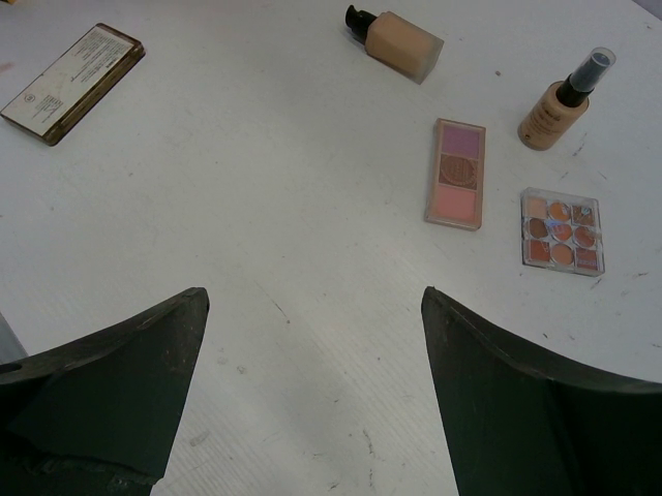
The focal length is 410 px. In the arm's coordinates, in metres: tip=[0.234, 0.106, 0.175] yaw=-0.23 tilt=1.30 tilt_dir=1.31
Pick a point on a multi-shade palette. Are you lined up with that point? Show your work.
Multi-shade palette: at (562, 233)
Spot straight below the gripper: (303, 363)
Error right in the image ≈ 0.218 m
Error up in the image ≈ 0.111 m
Image right, in the arm's axes = (cos(yaw), sin(yaw)) = (cos(-0.23), sin(-0.23)) = (0.974, -0.228)
Image up, in the arm's axes = (-sin(yaw), cos(yaw)) = (0.228, 0.974)
Move = error right * image right + error up * image up = 0.218 * (0.974, -0.228) + 0.111 * (0.228, 0.974) = (0.238, 0.058) m
Target = tip + move = (0.234, 0.106) + (0.238, 0.058) = (0.472, 0.164) m
Length of the move = sqrt(0.238^2 + 0.058^2) = 0.245 m
Lined up (within 0.02 m)? 0.245 >= 0.02, so no
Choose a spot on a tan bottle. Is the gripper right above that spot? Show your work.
Tan bottle: at (408, 49)
Spot straight below the gripper: (303, 363)
Error right in the image ≈ 0.087 m
Error up in the image ≈ 0.284 m
Image right, in the arm's axes = (cos(yaw), sin(yaw)) = (cos(-0.23), sin(-0.23)) = (0.974, -0.228)
Image up, in the arm's axes = (-sin(yaw), cos(yaw)) = (0.228, 0.974)
Move = error right * image right + error up * image up = 0.087 * (0.974, -0.228) + 0.284 * (0.228, 0.974) = (0.149, 0.257) m
Target = tip + move = (0.234, 0.106) + (0.149, 0.257) = (0.383, 0.363) m
Length of the move = sqrt(0.149^2 + 0.257^2) = 0.297 m
Lined up (within 0.02 m)? 0.297 >= 0.02, so no
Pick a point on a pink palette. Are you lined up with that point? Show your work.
Pink palette: at (456, 190)
Spot straight below the gripper: (303, 363)
Error right in the image ≈ 0.128 m
Error up in the image ≈ 0.147 m
Image right, in the arm's axes = (cos(yaw), sin(yaw)) = (cos(-0.23), sin(-0.23)) = (0.974, -0.228)
Image up, in the arm's axes = (-sin(yaw), cos(yaw)) = (0.228, 0.974)
Move = error right * image right + error up * image up = 0.128 * (0.974, -0.228) + 0.147 * (0.228, 0.974) = (0.158, 0.114) m
Target = tip + move = (0.234, 0.106) + (0.158, 0.114) = (0.392, 0.220) m
Length of the move = sqrt(0.158^2 + 0.114^2) = 0.195 m
Lined up (within 0.02 m)? 0.195 >= 0.02, so no
